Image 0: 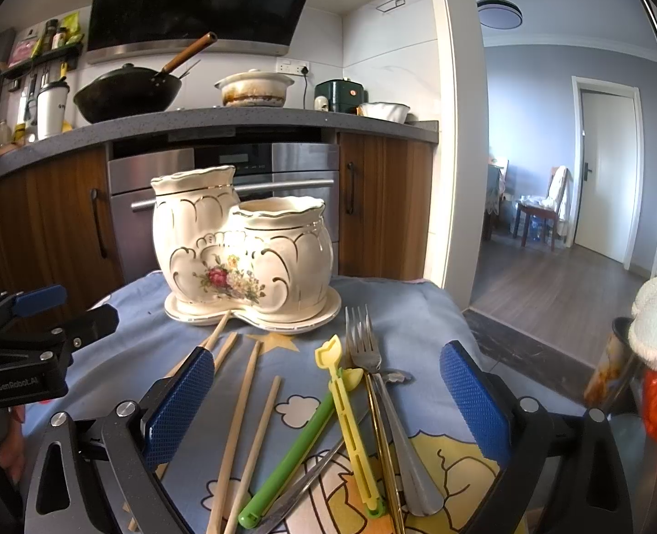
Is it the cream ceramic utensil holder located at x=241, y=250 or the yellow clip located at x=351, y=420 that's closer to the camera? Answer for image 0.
yellow clip
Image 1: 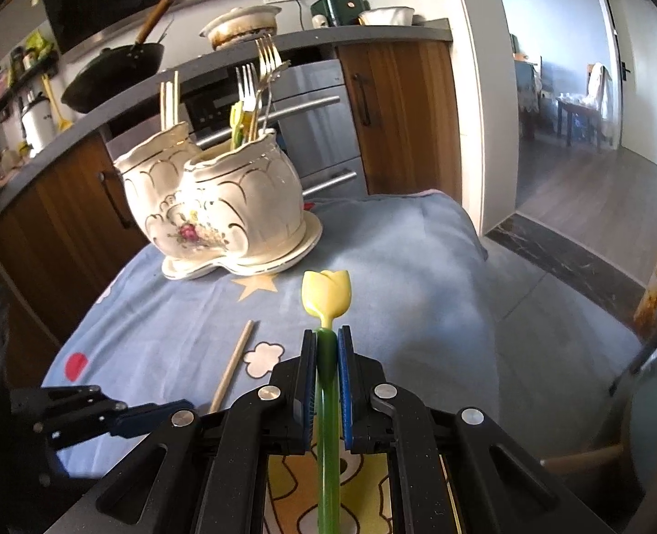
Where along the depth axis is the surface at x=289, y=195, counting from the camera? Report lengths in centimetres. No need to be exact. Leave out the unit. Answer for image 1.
21
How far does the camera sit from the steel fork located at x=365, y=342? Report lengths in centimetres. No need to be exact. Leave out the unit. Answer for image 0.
24
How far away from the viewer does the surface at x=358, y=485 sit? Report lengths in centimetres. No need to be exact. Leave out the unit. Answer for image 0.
11
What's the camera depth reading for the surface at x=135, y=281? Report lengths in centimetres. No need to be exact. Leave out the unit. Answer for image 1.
30
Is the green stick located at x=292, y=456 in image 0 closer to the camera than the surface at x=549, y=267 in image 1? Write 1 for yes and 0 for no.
1
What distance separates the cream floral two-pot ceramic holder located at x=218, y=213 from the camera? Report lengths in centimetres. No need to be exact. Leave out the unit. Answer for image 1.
20
